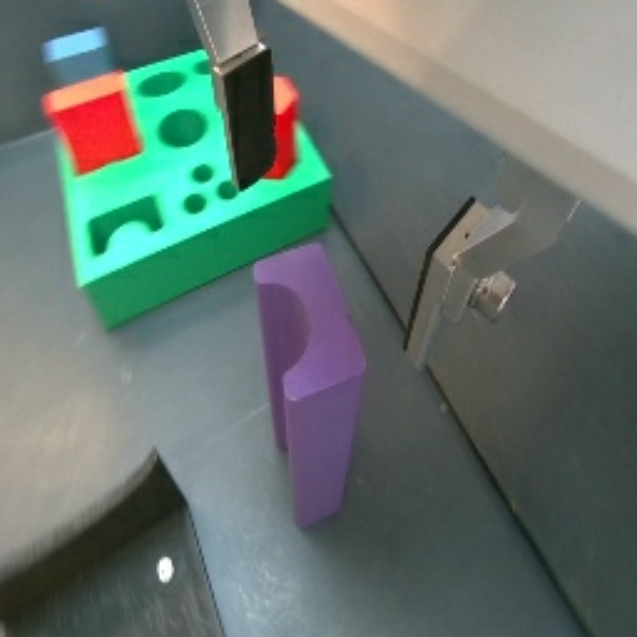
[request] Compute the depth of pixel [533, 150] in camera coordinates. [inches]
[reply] Pixel [533, 150] has a depth from the camera of 2.7 inches.
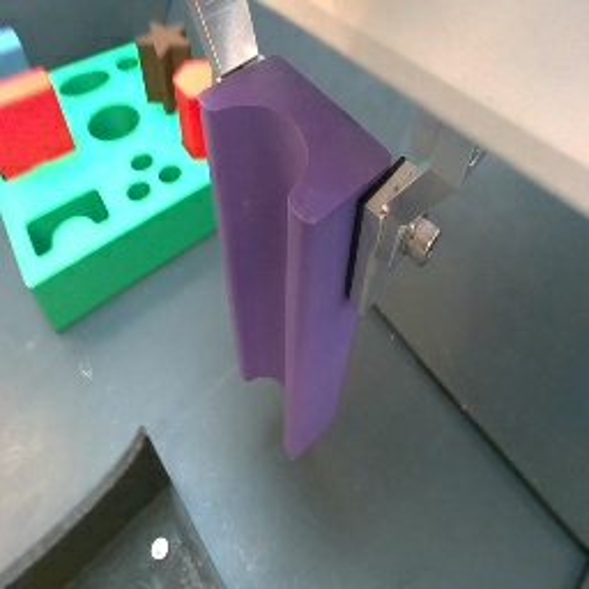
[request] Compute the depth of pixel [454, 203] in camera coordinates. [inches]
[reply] Pixel [454, 203] has a depth from the camera of 11.8 inches.
